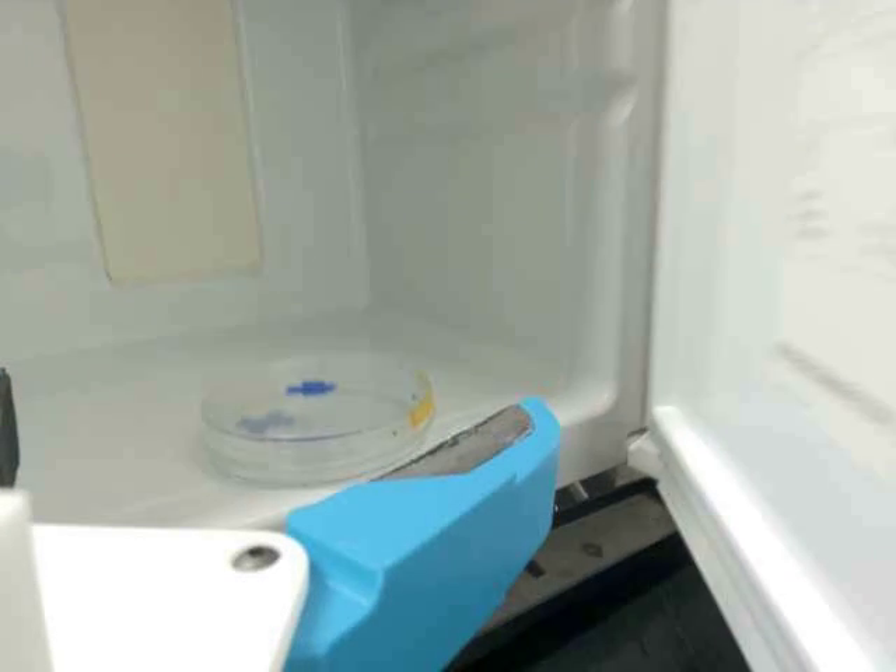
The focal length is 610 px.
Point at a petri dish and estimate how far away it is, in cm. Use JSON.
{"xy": [322, 419], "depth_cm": 28.7}
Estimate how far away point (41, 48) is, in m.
0.381
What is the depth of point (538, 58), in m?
0.307
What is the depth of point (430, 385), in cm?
32.0
